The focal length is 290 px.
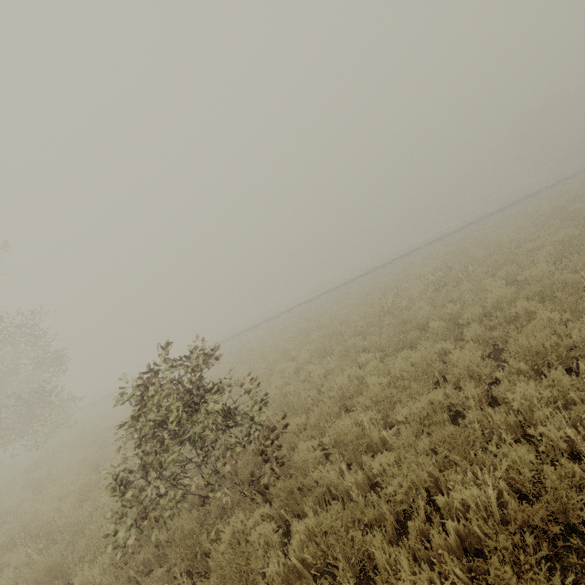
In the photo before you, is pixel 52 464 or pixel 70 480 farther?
pixel 52 464

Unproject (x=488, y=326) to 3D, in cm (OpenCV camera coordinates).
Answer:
(471, 82, 703)

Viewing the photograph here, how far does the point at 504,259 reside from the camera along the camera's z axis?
11.1 m

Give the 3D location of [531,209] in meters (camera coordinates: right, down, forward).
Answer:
(18.60, -6.44, 22.77)

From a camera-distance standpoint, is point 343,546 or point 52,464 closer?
point 343,546

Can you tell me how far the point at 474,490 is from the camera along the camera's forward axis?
119 inches

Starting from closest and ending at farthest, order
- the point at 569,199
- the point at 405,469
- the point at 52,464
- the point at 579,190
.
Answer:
the point at 405,469 → the point at 52,464 → the point at 569,199 → the point at 579,190

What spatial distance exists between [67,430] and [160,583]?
23151mm

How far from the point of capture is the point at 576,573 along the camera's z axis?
2.46 metres

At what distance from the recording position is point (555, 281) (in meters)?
7.41

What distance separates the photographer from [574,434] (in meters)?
3.25

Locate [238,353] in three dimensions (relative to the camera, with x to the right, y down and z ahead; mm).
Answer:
(-3698, 4134, 19891)

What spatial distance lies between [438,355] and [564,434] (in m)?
4.04

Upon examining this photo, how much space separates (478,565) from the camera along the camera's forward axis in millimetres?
2625

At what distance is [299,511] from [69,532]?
17.8 feet

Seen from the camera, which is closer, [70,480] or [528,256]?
[70,480]

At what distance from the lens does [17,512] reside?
9.23 m

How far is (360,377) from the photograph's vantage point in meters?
7.21

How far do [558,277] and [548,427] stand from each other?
4.92 m

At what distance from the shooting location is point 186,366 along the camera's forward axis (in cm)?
580

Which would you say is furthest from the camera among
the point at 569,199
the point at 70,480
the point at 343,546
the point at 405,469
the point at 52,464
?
the point at 569,199

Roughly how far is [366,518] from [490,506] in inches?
49.9

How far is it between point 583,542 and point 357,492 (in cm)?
233
